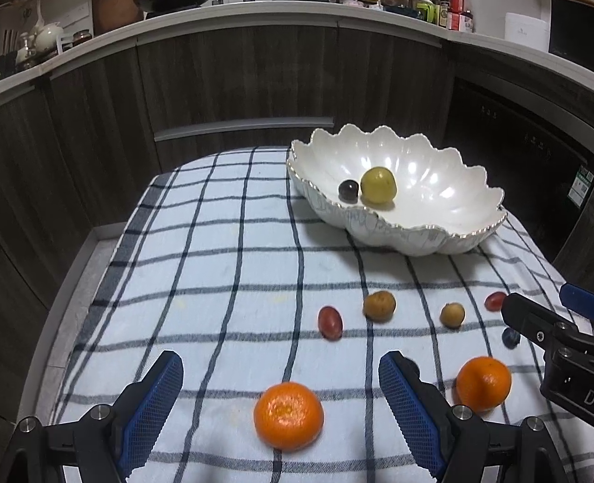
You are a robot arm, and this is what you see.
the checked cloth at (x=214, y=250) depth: 29.8 centimetres
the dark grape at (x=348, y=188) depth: 35.7 centimetres
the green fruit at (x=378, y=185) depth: 33.7 centimetres
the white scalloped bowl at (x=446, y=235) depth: 23.1 centimetres
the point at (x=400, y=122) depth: 89.3 centimetres
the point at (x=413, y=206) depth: 37.0 centimetres
